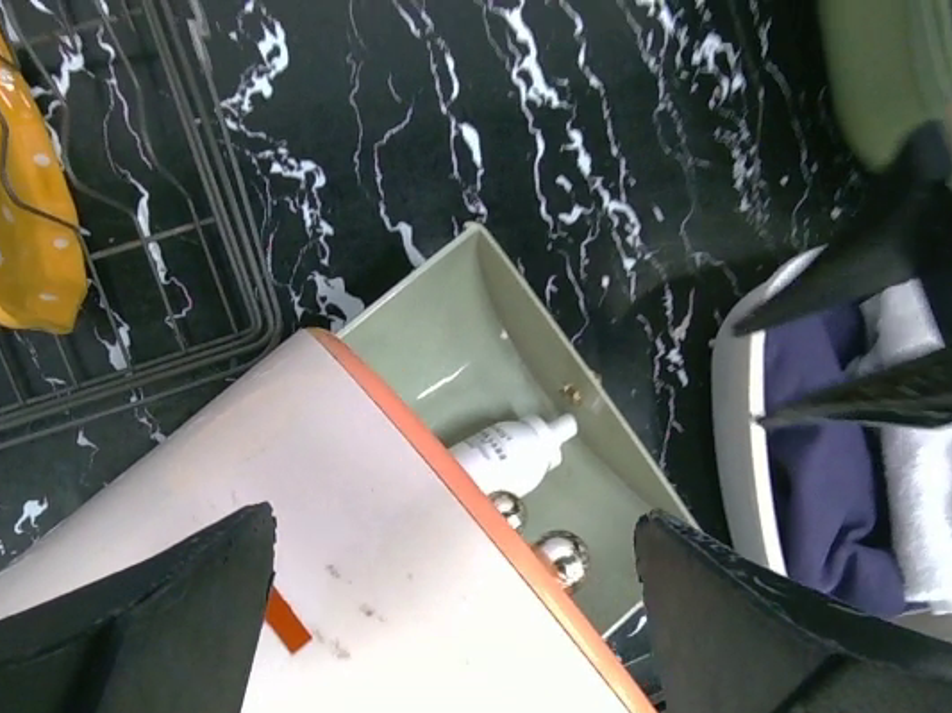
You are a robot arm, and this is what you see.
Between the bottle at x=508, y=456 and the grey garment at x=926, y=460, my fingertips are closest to the bottle.
